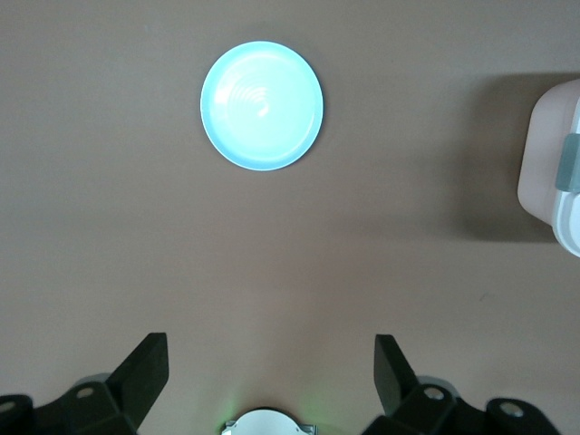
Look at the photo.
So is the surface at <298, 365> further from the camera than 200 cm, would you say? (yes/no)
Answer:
No.
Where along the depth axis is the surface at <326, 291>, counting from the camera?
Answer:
It's 62 cm away.
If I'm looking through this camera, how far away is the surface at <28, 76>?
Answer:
55 cm from the camera.
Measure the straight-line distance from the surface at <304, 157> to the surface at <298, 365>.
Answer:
About 39 cm, straight-line.
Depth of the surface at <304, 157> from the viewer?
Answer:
The depth is 56 cm.
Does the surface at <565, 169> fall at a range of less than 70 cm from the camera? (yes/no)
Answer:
Yes.
